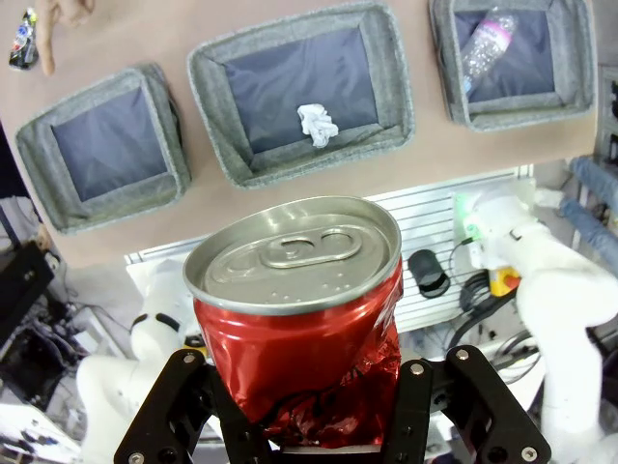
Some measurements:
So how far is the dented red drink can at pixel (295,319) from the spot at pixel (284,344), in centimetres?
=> 0.8 centimetres.
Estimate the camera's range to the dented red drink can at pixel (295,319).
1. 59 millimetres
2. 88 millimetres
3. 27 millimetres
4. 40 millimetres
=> 2
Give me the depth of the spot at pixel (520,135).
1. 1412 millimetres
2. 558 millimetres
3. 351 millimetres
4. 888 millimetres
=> 2
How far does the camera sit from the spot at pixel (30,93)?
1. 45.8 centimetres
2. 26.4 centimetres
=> 1
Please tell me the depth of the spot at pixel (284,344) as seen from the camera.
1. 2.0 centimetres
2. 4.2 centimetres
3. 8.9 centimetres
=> 3
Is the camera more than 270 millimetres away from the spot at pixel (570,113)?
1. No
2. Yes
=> 2
